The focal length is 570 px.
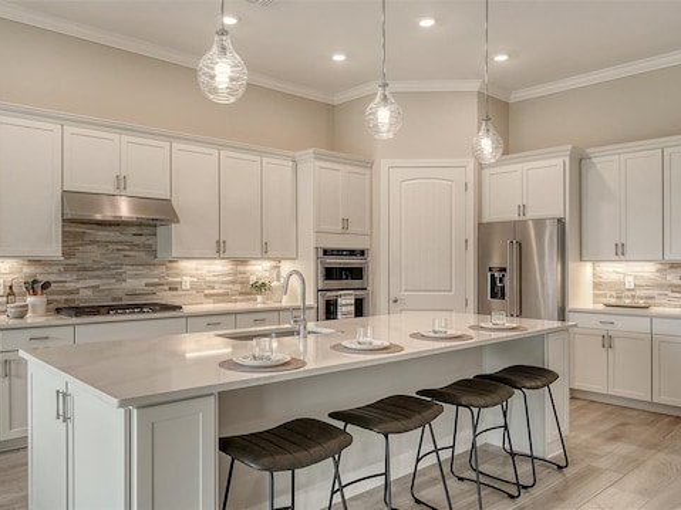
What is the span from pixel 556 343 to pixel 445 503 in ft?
4.41

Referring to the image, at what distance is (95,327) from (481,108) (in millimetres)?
4222

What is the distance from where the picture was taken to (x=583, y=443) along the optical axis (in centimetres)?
394

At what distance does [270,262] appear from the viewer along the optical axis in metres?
5.74

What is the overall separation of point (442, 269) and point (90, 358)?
3.99 metres

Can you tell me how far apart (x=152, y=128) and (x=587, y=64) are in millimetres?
4025

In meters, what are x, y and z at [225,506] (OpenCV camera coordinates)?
(-0.46, 1.01, 2.28)

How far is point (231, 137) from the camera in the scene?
217 inches

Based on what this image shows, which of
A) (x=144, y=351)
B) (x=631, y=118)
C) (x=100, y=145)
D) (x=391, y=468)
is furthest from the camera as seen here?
(x=631, y=118)

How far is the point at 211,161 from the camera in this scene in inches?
195

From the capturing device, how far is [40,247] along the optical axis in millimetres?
4021

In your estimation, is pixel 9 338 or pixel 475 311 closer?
pixel 9 338

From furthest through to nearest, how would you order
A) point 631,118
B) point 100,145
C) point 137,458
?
1. point 631,118
2. point 100,145
3. point 137,458

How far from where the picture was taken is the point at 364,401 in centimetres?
304

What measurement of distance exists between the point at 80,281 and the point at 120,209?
71 centimetres

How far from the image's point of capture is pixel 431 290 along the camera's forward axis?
5.76 meters

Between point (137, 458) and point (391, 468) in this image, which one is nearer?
point (137, 458)

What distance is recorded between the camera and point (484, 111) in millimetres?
5889

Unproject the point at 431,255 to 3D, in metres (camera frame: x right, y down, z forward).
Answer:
(0.93, 0.00, 5.76)

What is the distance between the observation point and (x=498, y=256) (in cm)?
558

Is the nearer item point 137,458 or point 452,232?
point 137,458

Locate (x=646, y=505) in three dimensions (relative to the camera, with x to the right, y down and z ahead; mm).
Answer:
(1595, 1305, 2951)

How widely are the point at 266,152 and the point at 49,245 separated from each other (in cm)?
211
